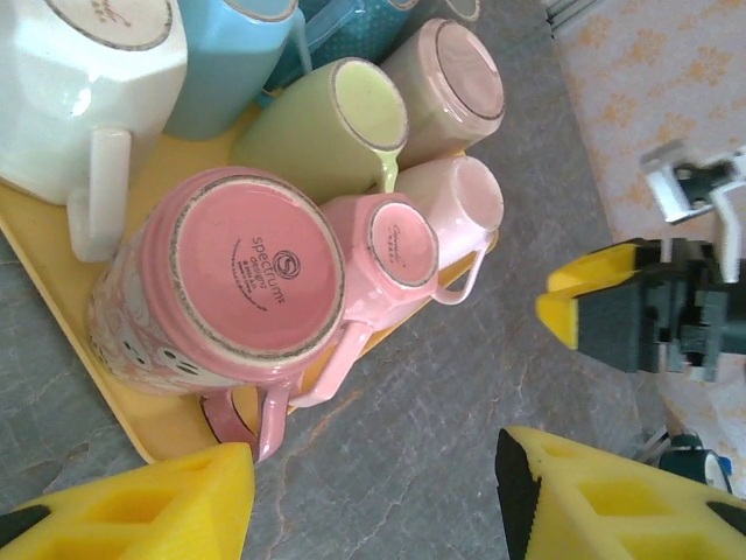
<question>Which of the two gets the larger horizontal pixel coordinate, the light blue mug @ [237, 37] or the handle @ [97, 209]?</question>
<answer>The light blue mug.</answer>
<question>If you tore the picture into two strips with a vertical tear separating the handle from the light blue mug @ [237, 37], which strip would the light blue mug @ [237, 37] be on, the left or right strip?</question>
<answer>Right.</answer>
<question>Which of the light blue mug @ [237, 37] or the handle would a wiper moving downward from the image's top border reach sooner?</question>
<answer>The light blue mug.</answer>
